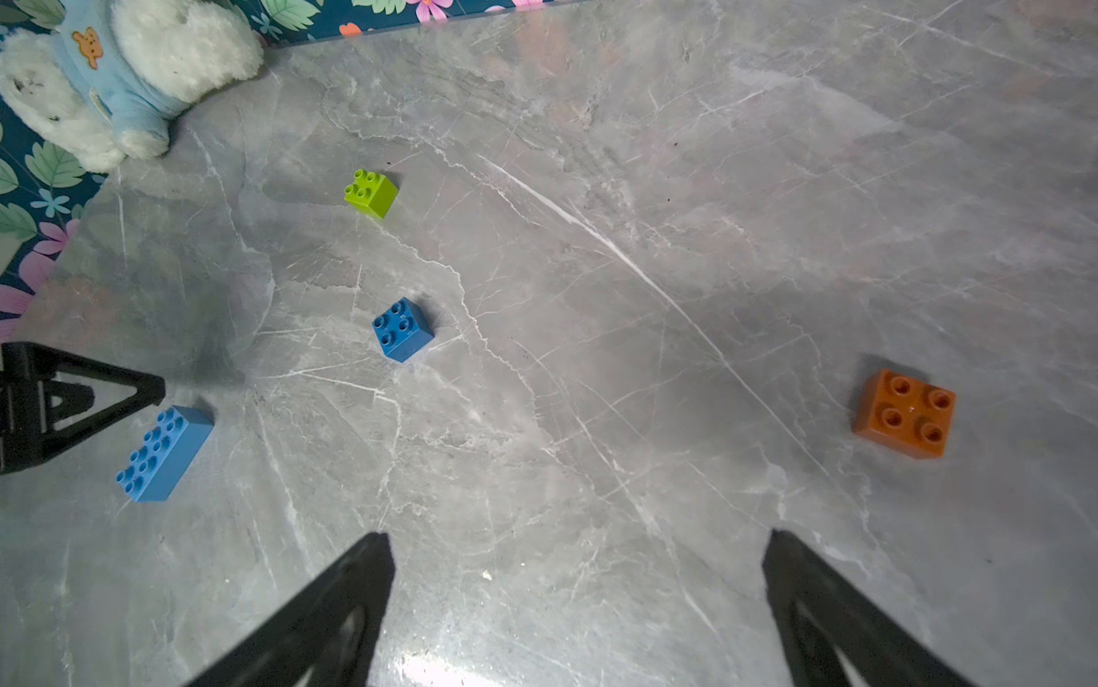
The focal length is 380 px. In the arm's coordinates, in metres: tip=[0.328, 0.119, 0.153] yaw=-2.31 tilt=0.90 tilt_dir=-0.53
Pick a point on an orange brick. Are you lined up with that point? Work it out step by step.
Orange brick: pixel (904, 413)
Where the gripper would land if lowered straight down: (633, 530)
Error right in the picture: about 0.139 m
Error up in the picture: about 0.051 m
Picture right, in the arm's axes = (cos(yaw), sin(yaw)) = (cos(-2.31), sin(-2.31)) = (-0.674, -0.739)
Picture up, in the arm's axes = (-sin(yaw), cos(yaw)) = (0.739, -0.674)
Move = error right * picture right + error up * picture up = 0.139 * (-0.674, -0.739) + 0.051 * (0.739, -0.674) = (-0.056, -0.137) m
Goal = tip + move = (0.328, 0.119) + (-0.056, -0.137) = (0.272, -0.018) m
Length of the move = sqrt((-0.056)^2 + (-0.137)^2) = 0.148 m
Lined up (within 0.02 m)? 0.148 >= 0.02, so no
